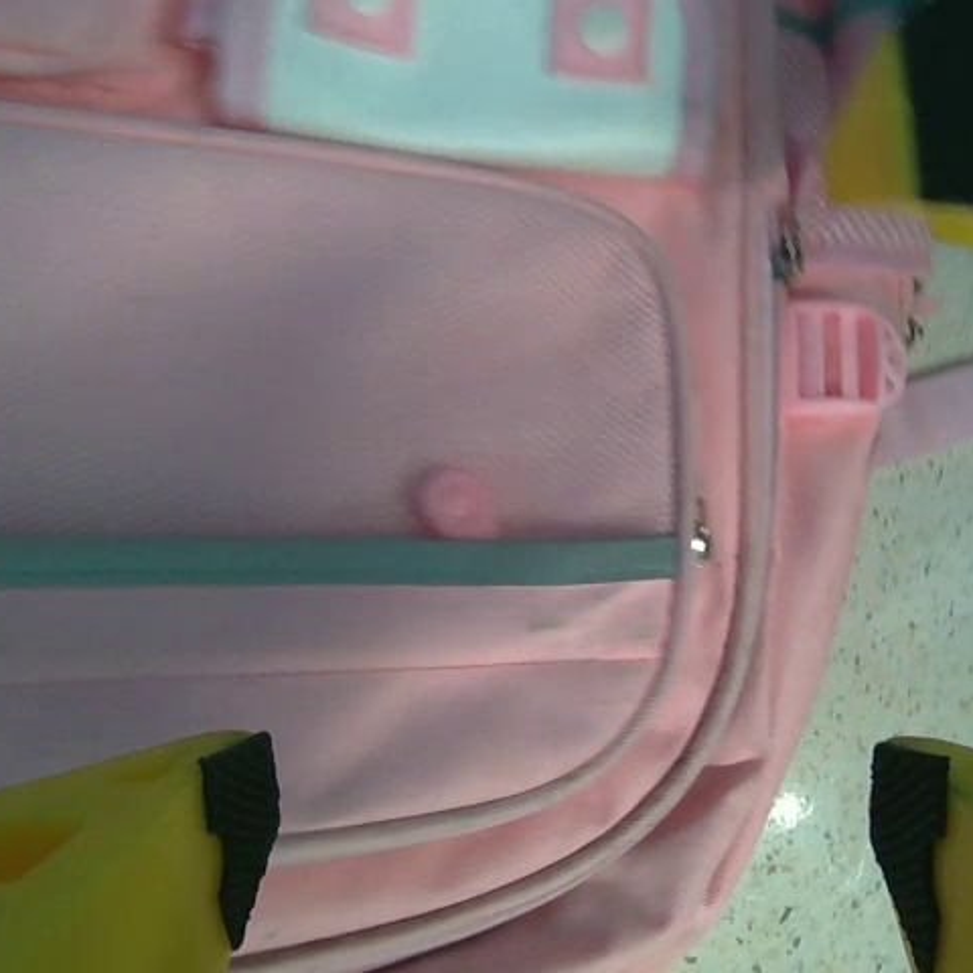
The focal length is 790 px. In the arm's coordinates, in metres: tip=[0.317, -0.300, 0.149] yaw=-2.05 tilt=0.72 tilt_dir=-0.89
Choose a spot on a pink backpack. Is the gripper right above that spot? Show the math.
Pink backpack: at (446, 471)
Spot straight below the gripper: (447, 711)
Error right in the picture ~ -0.003 m
Error up in the picture ~ 0.051 m
Picture right, in the arm's axes = (cos(yaw), sin(yaw)) = (cos(-2.05), sin(-2.05)) = (-0.461, -0.887)
Picture up, in the arm's axes = (-sin(yaw), cos(yaw)) = (0.887, -0.461)
Move = error right * picture right + error up * picture up = -0.003 * (-0.461, -0.887) + 0.051 * (0.887, -0.461) = (0.047, -0.021) m
Target = tip + move = (0.317, -0.300) + (0.047, -0.021) = (0.364, -0.321) m
Length of the move = sqrt(0.047**2 + (-0.021)**2) = 0.051 m
Lined up (within 0.02 m)? 0.051 >= 0.02, so no
